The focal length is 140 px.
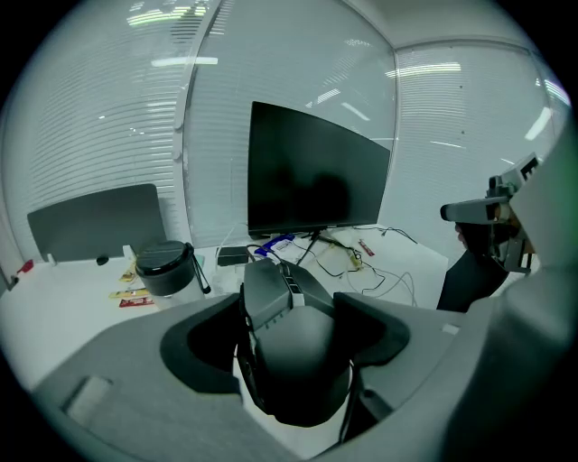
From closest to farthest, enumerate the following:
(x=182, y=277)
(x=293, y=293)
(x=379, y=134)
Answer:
(x=293, y=293) < (x=182, y=277) < (x=379, y=134)

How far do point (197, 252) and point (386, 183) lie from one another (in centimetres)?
130.2

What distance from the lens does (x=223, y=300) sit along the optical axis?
0.212 feet

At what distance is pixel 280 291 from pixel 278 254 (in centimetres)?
37.3

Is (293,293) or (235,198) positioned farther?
(235,198)

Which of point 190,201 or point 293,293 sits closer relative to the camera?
point 293,293

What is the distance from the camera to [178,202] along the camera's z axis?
1.241ft

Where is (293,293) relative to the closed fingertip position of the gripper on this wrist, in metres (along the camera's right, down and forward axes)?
(-0.005, -0.016, -0.035)

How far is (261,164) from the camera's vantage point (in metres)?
0.331

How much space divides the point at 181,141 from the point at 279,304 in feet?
1.671

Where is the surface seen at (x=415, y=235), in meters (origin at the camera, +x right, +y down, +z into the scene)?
(0.907, 0.040, 0.765)

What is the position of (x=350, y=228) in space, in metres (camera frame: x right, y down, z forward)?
(0.290, -0.003, 0.605)

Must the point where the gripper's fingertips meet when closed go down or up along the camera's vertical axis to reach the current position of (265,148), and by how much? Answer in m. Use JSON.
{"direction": "up", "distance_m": 0.263}

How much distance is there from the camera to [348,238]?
56.1cm

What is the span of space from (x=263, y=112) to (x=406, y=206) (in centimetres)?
107.9

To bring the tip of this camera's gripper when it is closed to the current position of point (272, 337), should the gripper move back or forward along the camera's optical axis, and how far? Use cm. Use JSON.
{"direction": "back", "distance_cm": 5.4}

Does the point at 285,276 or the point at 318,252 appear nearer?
the point at 285,276

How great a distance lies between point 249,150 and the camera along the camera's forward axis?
12.02 inches

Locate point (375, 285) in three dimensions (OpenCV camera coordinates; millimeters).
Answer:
(279, 182, 379)

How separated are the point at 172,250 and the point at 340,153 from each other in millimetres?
502

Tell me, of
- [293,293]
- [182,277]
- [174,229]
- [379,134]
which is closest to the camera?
[293,293]

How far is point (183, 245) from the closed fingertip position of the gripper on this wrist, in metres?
0.144

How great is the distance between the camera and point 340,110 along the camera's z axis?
0.520m

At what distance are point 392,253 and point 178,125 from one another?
1.000m

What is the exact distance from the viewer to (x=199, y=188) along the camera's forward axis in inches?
16.22

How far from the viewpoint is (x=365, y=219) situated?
0.581 m

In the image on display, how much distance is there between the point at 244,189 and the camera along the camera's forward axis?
496mm
